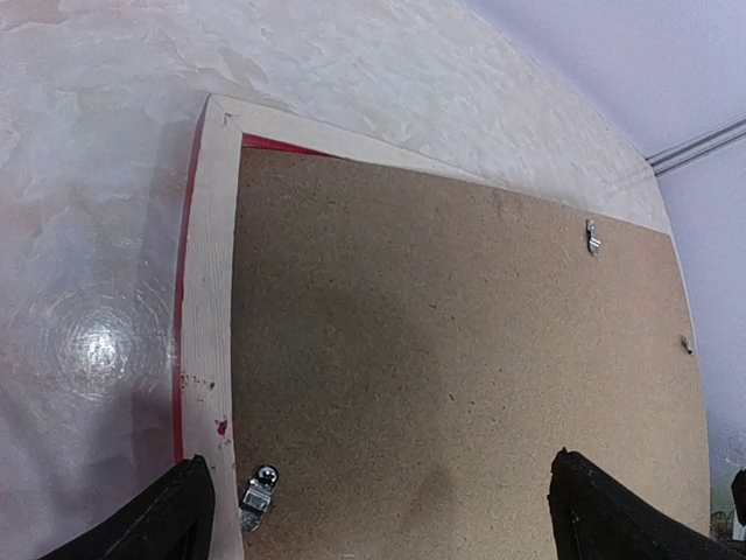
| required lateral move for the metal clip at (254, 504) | Left |
